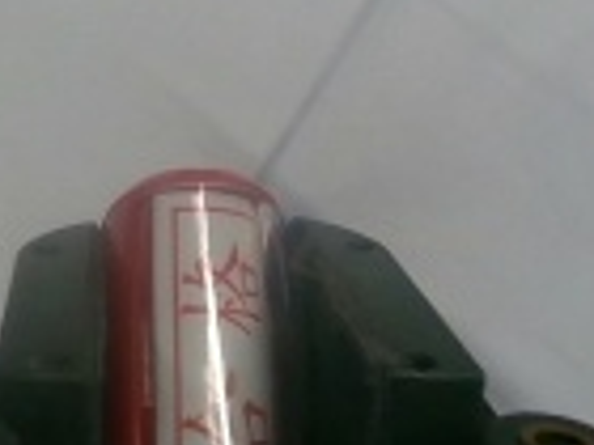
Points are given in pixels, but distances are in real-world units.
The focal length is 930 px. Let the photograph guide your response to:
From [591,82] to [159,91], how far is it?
11.2 cm

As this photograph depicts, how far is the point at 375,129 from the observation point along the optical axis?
0.234m

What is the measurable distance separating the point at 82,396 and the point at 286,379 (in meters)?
0.025

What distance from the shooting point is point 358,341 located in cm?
8.0

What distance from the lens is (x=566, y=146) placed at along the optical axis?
243 millimetres

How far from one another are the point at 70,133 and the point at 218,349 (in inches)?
5.45

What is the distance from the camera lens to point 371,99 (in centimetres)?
24.0

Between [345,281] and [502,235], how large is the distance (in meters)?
0.141

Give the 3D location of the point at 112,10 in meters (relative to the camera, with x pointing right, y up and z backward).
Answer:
(-0.048, 0.056, -0.238)

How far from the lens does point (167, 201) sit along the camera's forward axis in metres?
0.095

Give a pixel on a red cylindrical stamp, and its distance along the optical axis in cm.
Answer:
(197,379), 8.7 cm

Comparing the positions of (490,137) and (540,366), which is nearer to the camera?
(540,366)

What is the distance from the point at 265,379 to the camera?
0.090 metres

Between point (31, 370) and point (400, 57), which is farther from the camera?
point (400, 57)

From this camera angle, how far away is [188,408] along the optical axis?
0.086 meters

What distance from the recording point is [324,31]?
249 mm

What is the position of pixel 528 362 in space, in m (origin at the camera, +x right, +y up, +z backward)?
(0.048, -0.030, -0.209)
